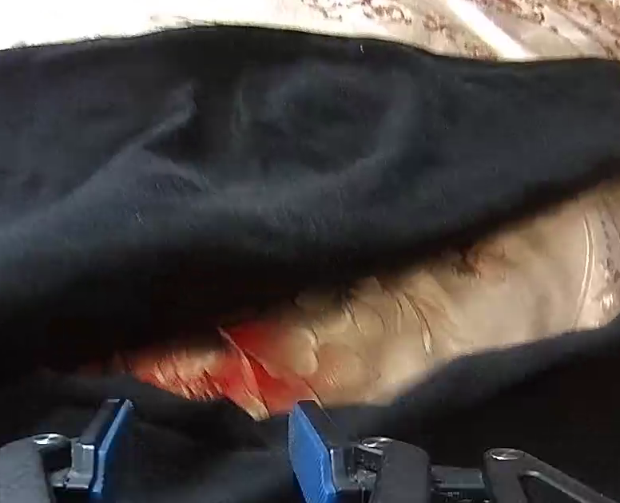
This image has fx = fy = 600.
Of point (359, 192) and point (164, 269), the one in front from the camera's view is point (164, 269).
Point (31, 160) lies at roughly 246 millimeters from the camera.
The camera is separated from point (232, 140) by 288 millimeters.
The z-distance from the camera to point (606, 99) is 429 millimeters.
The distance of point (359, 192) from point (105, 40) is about 160 millimeters.
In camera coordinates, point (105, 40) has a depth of 295 millimeters.
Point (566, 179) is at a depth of 339 millimeters.
